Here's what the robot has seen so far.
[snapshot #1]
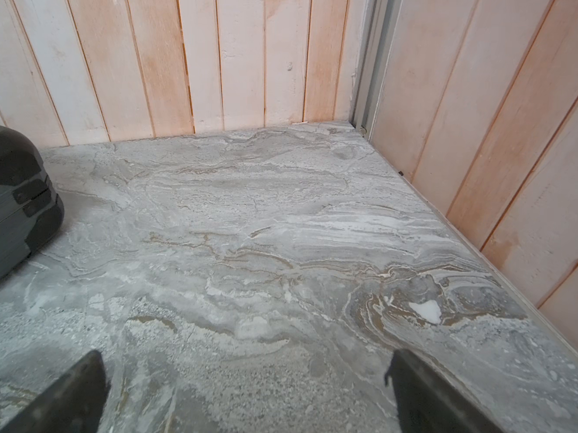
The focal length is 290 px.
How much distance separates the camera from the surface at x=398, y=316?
23.6 cm.
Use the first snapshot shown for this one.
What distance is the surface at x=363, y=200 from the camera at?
33.7 cm.
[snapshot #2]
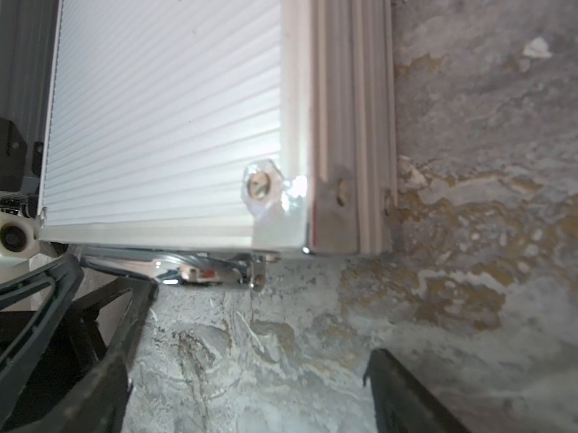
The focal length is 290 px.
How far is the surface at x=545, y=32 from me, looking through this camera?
9.5 cm.
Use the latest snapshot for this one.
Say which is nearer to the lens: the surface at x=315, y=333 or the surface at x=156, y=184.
The surface at x=156, y=184.
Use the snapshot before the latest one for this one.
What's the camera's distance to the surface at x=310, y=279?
25.4 cm.
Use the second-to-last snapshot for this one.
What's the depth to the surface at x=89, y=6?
33.9 cm.
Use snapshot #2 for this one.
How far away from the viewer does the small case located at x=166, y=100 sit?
9.7 cm.
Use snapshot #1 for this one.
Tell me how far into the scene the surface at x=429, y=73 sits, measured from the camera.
39.7 cm.
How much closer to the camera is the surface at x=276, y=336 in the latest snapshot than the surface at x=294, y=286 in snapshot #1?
10.6 cm.
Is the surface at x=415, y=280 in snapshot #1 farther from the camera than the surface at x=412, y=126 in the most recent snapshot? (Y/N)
Y.
